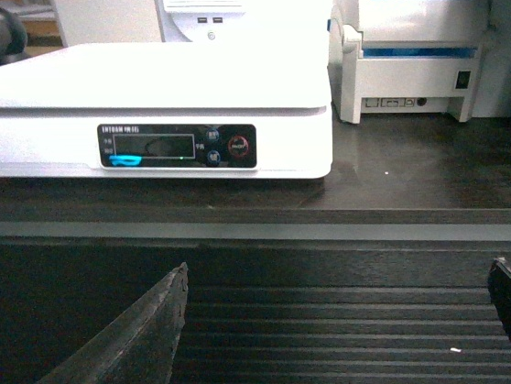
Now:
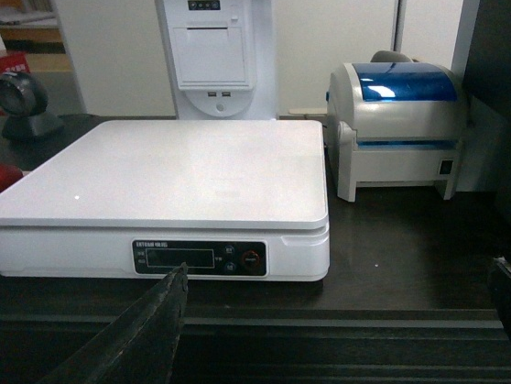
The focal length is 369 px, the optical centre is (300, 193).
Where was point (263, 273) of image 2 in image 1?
[253, 164]
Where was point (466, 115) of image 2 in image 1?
[486, 16]
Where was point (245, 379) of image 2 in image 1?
[234, 306]
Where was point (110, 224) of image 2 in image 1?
[70, 104]
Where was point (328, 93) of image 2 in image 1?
[330, 19]
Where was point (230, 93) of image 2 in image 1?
[222, 19]
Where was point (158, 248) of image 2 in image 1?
[128, 134]
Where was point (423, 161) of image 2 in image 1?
[437, 72]
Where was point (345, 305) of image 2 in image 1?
[351, 206]
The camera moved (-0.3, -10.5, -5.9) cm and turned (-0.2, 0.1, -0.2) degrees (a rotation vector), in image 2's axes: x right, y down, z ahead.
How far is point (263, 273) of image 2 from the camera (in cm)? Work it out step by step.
Same point in image 1: (253, 164)
Lens distortion: small
Without the rotation = (253, 164) rotated by (0.2, -0.1, 0.2) degrees = (252, 163)
Disparity in y = 163 − 273 = -110 px
Pixels from centre = 163 − 193 = -30 px
Depth = (focal length × move down − pixels from centre × move ahead) ÷ disparity = (369 × (-10.5) − (-30) × (-5.9)) ÷ (-110) = (-3874.5 − 177) ÷ (-110) = -4051.5 ÷ (-110) = 36.8 cm
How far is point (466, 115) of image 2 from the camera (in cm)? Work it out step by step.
Same point in image 1: (486, 16)
Lens distortion: small
Without the rotation = (486, 16) rotated by (0.2, -0.1, 0.2) degrees = (486, 15)
Disparity in y = 15 − 115 = -100 px
Pixels from centre = 15 − 193 = -178 px
Depth = (focal length × move down − pixels from centre × move ahead) ÷ disparity = (369 × (-10.5) − (-178) × (-5.9)) ÷ (-100) = (-3874.5 − 1050.2) ÷ (-100) = -4924.7 ÷ (-100) = 49.2 cm
